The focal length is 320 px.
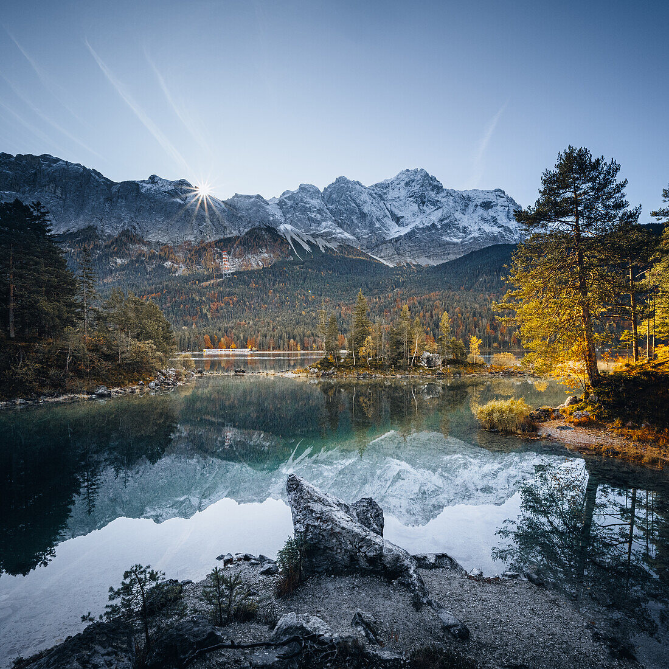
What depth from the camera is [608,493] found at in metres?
11.9

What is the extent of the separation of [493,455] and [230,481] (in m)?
13.6

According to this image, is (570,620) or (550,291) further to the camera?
(550,291)

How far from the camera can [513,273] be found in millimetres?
23953

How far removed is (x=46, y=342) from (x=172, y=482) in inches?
1338

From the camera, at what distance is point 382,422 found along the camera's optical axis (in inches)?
1054

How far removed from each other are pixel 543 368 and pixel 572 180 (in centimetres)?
1186

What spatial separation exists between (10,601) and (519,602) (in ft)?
37.0

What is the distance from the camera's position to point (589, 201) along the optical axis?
19422mm

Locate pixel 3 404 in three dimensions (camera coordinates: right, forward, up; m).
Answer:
(-32.69, 31.41, -6.95)

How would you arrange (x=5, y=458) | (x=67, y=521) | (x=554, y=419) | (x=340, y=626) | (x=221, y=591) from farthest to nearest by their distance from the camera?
1. (x=554, y=419)
2. (x=5, y=458)
3. (x=67, y=521)
4. (x=221, y=591)
5. (x=340, y=626)

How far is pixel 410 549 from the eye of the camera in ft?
31.0

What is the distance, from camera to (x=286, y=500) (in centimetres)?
1313

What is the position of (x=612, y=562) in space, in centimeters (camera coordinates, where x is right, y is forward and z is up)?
(701, 802, -576)

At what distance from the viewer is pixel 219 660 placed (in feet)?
14.1

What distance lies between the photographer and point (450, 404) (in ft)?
112

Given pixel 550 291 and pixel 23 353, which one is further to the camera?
pixel 23 353

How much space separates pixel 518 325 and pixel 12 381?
48.9m

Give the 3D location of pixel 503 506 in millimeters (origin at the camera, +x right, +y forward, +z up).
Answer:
(6285, 11828, -6421)

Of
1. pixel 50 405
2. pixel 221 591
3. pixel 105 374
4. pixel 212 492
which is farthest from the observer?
pixel 105 374

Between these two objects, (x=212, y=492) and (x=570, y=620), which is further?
(x=212, y=492)

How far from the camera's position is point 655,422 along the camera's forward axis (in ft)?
55.6

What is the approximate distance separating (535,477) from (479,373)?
61430mm
